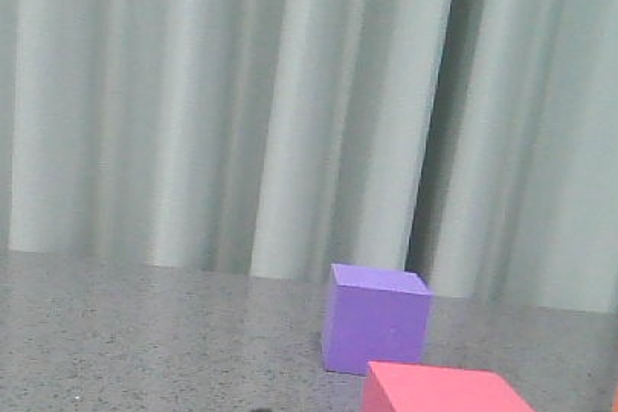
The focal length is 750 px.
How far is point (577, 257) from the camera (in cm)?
73.3
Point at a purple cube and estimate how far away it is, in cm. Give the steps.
Location: (377, 307)
Edges: (326, 315), (424, 328)
Apparent size = sqrt((424 - 326)**2 + (328 - 315)**2) = 99 px
Actual size ~ 6.3 cm
Distance from the camera = focal length * actual size / apparent size = 750 * 6.3 / 99 = 47.7 cm
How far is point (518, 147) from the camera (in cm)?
72.2
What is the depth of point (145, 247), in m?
0.736
